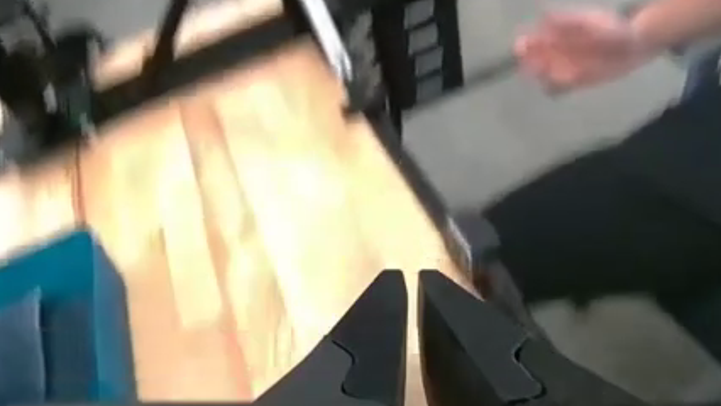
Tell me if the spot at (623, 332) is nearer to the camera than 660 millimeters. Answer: no
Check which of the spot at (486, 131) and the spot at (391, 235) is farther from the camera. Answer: the spot at (486, 131)
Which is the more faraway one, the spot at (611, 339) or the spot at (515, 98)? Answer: the spot at (515, 98)
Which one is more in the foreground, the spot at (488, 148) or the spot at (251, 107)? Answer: the spot at (251, 107)
